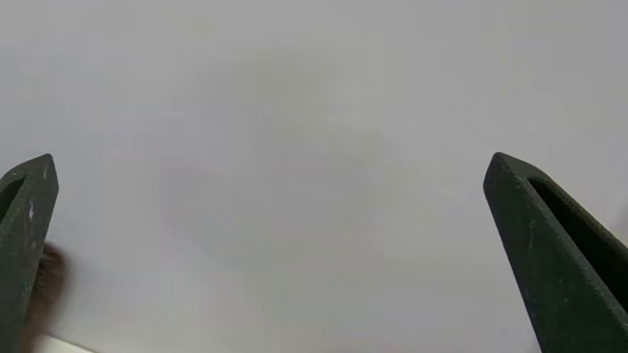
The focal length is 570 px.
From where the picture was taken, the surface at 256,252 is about 37 cm away.
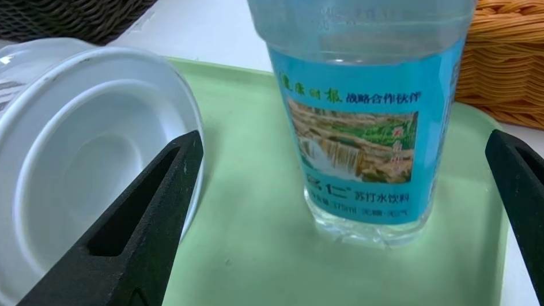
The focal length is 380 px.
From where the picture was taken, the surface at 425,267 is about 17 cm away.
